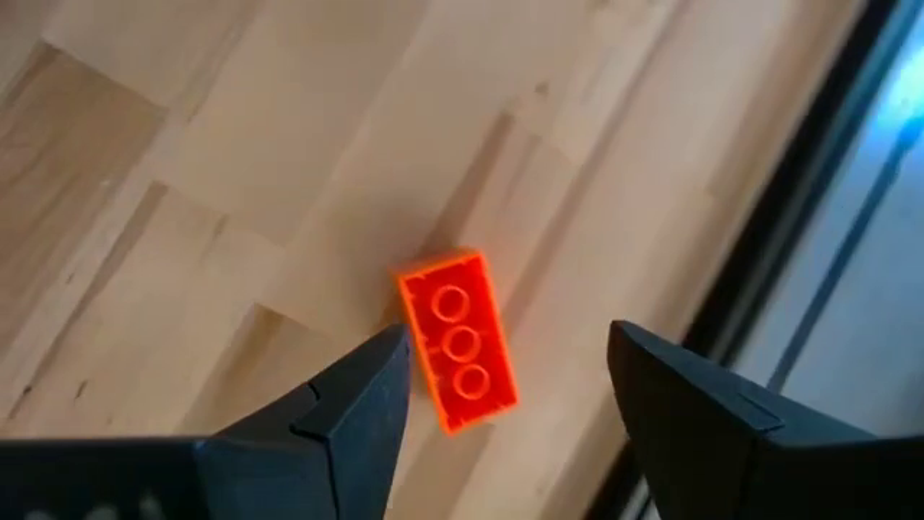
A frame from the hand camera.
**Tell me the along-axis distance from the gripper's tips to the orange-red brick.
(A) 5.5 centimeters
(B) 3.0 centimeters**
A

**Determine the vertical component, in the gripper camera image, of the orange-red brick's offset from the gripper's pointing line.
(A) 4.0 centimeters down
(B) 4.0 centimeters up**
A

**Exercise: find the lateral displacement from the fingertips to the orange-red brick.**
1.5 centimeters left

